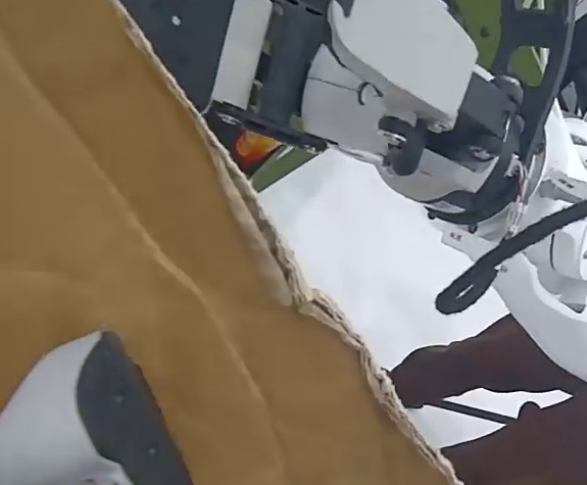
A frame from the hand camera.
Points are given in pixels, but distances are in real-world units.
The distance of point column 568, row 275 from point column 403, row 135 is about 6.7 in.
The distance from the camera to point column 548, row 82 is 8.0 in.
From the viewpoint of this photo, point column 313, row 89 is 7.7 in away.
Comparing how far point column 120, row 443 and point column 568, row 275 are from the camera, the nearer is point column 120, row 443.
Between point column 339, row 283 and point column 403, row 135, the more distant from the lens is point column 339, row 283.
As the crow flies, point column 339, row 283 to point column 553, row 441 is 30.9 in.
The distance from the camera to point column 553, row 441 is 27.7 in.
